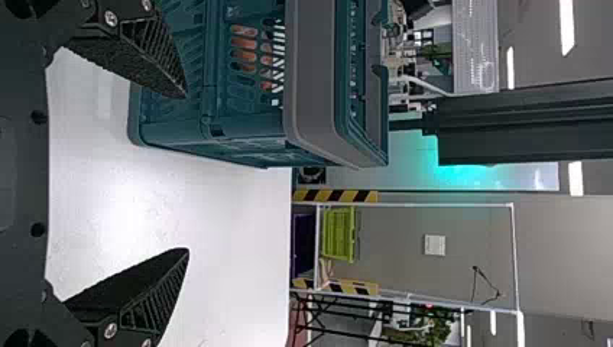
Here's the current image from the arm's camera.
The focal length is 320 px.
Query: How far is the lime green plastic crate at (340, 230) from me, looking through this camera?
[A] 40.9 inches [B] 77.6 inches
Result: B
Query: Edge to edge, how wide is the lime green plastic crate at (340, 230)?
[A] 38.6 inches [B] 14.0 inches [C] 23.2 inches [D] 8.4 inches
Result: D
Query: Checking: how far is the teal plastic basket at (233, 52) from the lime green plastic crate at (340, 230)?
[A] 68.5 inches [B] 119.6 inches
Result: A
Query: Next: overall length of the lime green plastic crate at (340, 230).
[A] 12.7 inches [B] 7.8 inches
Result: A
